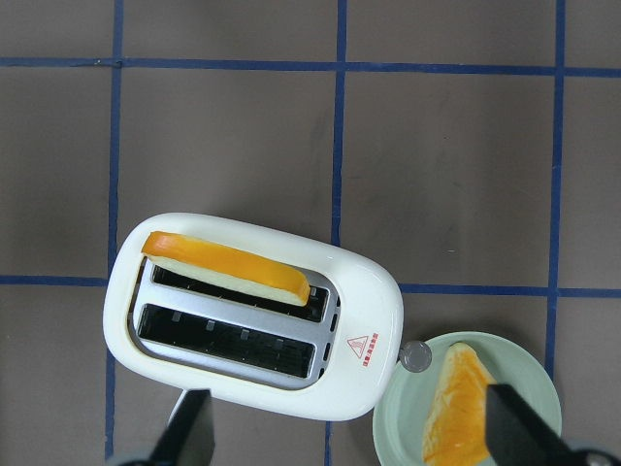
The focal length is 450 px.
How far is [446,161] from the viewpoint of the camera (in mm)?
493

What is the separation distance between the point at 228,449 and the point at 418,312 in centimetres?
26.1

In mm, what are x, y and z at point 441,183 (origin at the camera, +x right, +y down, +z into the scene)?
(137, -52, 493)

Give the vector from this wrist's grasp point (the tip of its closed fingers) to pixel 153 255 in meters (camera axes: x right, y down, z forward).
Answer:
(-0.107, -0.045, 0.106)

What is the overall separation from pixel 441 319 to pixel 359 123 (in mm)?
234

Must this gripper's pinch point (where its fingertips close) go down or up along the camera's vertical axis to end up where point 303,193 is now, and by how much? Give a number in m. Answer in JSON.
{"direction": "up", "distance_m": 0.100}

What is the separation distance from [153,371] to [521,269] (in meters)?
0.388

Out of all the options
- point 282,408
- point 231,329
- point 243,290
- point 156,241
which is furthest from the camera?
point 231,329

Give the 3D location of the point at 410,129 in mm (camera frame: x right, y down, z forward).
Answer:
(104, -110, 492)

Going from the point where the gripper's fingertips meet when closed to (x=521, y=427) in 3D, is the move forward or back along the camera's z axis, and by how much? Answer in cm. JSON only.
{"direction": "back", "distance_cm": 3.9}

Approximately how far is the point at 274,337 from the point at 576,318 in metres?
0.352

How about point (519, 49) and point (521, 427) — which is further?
point (519, 49)

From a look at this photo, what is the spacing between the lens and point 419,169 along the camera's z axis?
49.3 centimetres

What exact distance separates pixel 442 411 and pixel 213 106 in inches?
15.89

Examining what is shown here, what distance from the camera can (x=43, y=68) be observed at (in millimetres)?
492

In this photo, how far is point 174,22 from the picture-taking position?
490 mm

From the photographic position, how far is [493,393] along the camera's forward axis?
0.457 ft

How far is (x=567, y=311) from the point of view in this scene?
0.496m

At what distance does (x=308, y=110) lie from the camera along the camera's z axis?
19.37 inches

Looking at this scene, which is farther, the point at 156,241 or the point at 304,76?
the point at 304,76

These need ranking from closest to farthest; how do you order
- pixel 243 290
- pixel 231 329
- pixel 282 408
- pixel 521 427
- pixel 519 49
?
pixel 521 427 < pixel 243 290 < pixel 282 408 < pixel 231 329 < pixel 519 49

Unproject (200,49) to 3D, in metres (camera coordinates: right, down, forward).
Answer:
(-0.127, -0.197, 0.491)

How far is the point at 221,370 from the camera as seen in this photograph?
33.5 cm

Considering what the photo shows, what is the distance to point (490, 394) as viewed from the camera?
0.466ft

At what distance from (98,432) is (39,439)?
0.069m

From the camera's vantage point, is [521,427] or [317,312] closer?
[521,427]

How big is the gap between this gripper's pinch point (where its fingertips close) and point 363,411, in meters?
0.190
